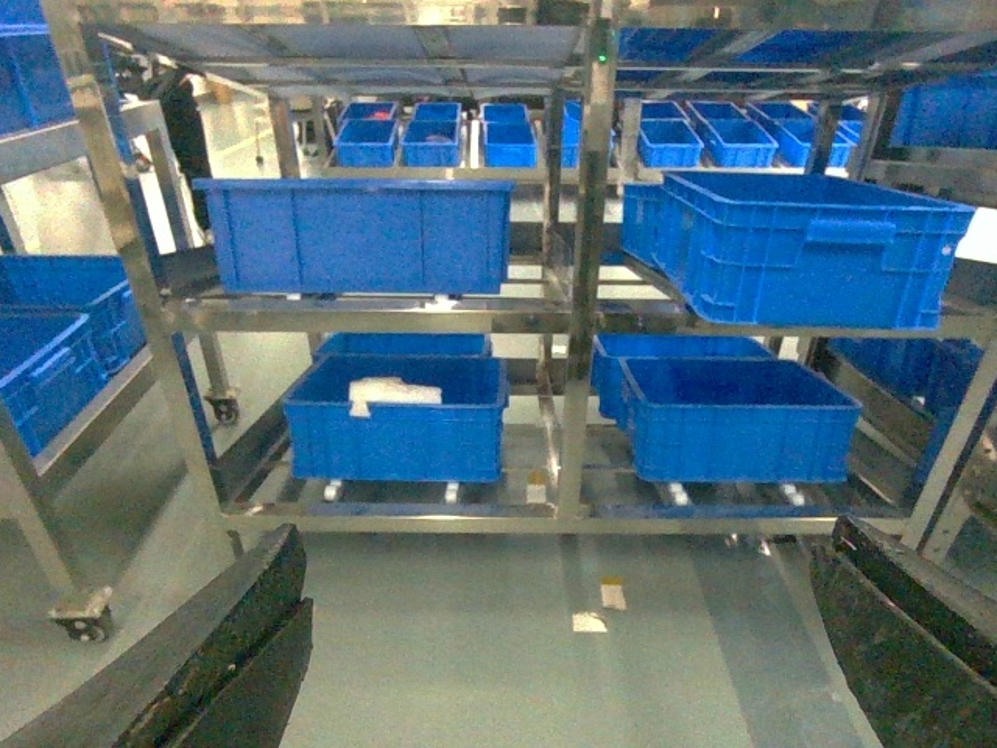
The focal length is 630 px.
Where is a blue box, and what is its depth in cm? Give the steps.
Pixel: (288, 234)
Edge pixels: (215, 235), (508, 237)
Apparent size = √((508 - 215)² + (237 - 235)²) = 293 px
True size ≈ 45.0 cm
Distance from the camera = focal length · true size / apparent size = 630 · 45.0 / 293 = 96.8 cm
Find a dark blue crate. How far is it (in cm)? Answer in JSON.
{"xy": [53, 374], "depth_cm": 113.9}
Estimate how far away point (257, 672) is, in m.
0.084
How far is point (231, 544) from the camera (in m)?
1.189
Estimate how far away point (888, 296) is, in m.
0.834
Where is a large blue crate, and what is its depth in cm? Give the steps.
Pixel: (452, 440)
Edge pixels: (287, 416), (500, 420)
Apparent size = √((500 - 287)² + (420 - 416)²) = 213 px
True size ≈ 40.6 cm
Distance from the camera = focal length · true size / apparent size = 630 · 40.6 / 213 = 120.1 cm
